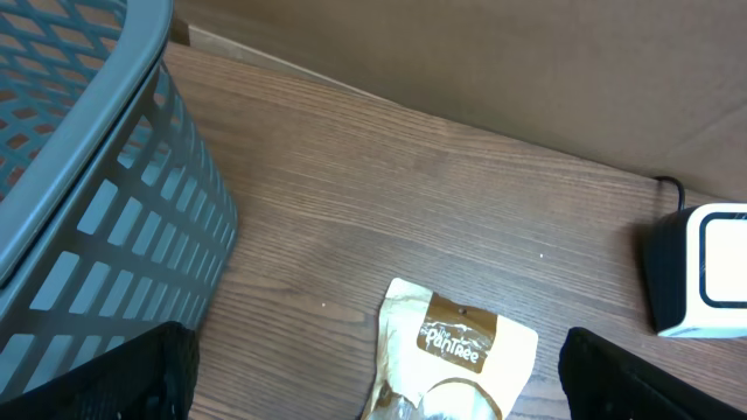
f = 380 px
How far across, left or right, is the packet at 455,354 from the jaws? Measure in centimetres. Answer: right by 7.7
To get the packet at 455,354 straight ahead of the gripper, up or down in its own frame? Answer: down
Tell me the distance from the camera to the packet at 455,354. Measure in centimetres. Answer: 36.0
